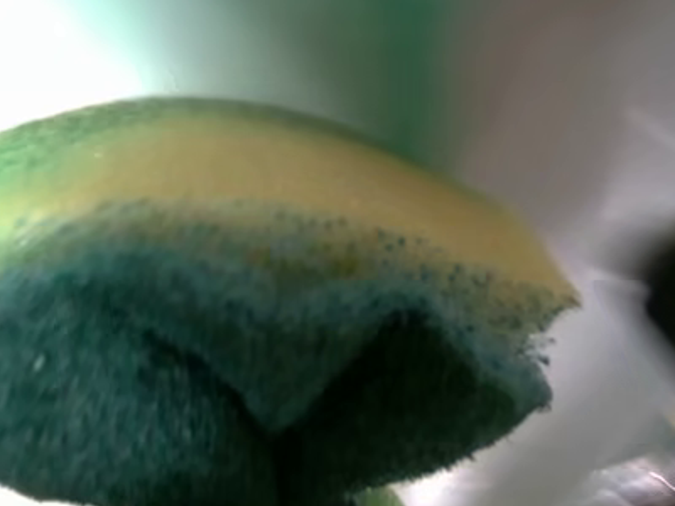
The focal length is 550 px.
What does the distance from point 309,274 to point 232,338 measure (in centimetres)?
1.3

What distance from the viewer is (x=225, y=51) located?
7.5 centimetres

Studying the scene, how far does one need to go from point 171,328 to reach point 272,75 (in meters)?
0.039

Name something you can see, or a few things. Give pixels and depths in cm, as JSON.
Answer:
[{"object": "sponge", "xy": [235, 328], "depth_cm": 6.7}]

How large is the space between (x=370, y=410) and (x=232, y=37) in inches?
2.11

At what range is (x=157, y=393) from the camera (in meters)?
0.069

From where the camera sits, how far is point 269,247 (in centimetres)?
6.5

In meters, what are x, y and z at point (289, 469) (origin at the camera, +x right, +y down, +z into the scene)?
(-0.006, 0.028, 0.071)

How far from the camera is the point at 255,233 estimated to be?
0.065m

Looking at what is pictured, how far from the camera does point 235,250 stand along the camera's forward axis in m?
0.065

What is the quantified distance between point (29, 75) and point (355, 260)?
0.163 feet

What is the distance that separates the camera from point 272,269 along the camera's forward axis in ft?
0.215

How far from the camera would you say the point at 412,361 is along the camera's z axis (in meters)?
0.071

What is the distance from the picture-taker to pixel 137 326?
6.8cm

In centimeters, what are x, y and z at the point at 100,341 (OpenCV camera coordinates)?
(-3.1, 1.2, 6.8)
